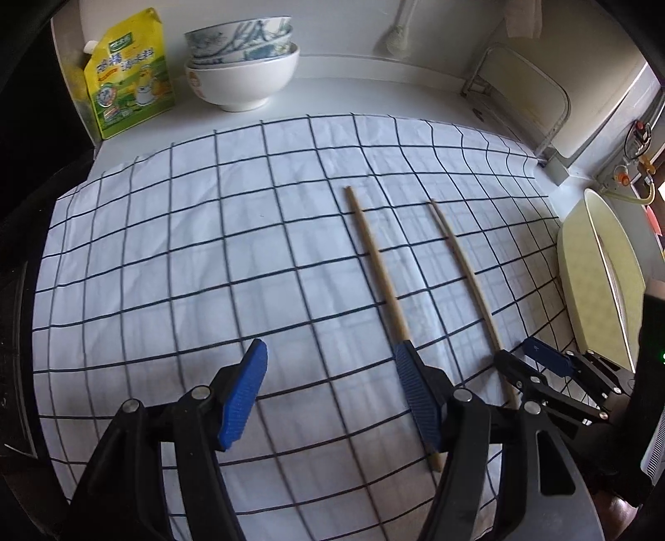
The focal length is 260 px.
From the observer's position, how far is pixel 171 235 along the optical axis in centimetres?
17.3

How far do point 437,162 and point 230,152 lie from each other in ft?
0.72

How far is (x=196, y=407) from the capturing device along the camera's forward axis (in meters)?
0.07

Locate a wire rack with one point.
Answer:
[520,92]

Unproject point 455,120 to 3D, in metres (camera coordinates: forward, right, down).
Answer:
(0.325, 0.205, -0.263)

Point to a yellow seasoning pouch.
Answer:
(129, 75)

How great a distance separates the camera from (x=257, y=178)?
0.665 feet

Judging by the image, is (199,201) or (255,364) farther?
(199,201)

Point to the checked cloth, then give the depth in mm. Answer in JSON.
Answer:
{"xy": [208, 250], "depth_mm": 173}

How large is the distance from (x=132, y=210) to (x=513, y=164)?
0.48 m

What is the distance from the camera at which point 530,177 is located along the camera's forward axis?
29.7 cm

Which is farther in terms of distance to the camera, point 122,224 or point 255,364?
point 122,224

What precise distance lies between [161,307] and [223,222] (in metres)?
0.08

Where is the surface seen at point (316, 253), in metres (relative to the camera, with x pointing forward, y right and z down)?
(0.184, -0.011, -0.019)

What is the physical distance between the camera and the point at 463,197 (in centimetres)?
23.8

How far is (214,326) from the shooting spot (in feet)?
0.50

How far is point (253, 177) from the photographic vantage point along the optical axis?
7.96 inches

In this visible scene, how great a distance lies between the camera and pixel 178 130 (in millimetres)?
230

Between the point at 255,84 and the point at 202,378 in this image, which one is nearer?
the point at 202,378

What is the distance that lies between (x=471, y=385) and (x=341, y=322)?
0.11 metres
